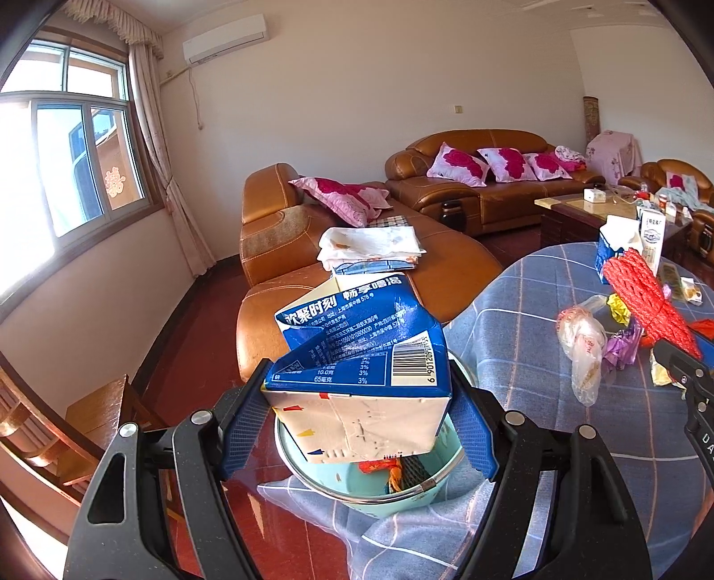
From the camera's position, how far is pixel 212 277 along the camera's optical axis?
246.9 cm

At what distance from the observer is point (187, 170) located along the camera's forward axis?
2074 millimetres

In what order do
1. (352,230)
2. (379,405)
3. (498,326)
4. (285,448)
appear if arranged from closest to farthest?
1. (379,405)
2. (285,448)
3. (498,326)
4. (352,230)

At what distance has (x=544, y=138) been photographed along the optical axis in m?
2.510

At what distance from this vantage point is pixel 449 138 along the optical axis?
220.9 cm

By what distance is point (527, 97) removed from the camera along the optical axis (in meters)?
2.268

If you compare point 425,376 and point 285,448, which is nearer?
point 425,376

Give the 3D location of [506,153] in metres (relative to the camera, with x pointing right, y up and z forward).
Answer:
(1.397, 1.303, 2.059)

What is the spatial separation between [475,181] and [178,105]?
9.225 ft

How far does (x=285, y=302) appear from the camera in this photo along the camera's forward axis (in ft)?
3.084

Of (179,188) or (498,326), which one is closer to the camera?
(498,326)

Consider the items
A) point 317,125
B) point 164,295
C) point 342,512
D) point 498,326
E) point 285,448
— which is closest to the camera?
point 285,448

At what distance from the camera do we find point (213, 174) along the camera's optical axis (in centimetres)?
217.3

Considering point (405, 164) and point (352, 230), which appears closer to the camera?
point (352, 230)

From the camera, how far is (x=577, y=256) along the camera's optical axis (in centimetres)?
39.6

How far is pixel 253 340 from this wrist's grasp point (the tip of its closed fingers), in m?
0.801

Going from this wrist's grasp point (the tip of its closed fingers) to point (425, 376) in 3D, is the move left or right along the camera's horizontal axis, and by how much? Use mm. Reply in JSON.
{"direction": "right", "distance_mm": 24}

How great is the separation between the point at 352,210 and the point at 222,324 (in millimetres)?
1163

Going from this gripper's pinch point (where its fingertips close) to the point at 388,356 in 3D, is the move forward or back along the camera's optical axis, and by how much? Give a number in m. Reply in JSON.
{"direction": "back", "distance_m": 0.029}

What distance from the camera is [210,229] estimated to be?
7.807 feet

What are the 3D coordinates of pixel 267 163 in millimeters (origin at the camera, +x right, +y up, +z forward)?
(-838, 1201, 2267)

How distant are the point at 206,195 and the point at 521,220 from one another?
9.237 ft

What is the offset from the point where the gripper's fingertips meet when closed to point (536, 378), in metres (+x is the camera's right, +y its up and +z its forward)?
(0.181, -0.051, 0.094)

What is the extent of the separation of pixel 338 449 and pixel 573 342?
0.262 metres

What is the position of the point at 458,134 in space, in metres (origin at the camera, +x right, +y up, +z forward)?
(0.988, 1.537, 2.229)

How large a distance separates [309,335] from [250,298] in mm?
982

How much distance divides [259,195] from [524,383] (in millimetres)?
1444
